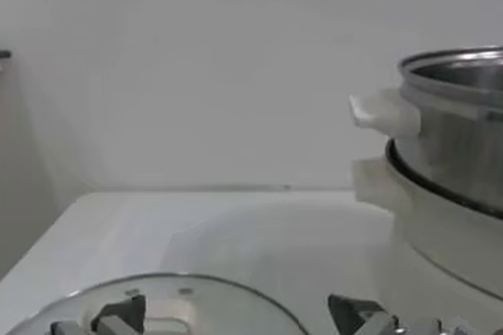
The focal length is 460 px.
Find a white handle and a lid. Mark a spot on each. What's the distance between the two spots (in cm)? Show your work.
White handle: at (384, 114), depth ≈ 32.5 cm
Lid: at (207, 312), depth ≈ 42.8 cm
Offset in the image plane ≈ 21.0 cm
Depth offset = 42.8 − 32.5 = 10.3 cm
Total distance = √(offset in the image plane² + depth offset²) = √(21.0² + 10.3²) = 23.4 cm
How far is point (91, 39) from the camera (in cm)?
64.8
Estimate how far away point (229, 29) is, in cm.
62.2
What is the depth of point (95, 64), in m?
0.661
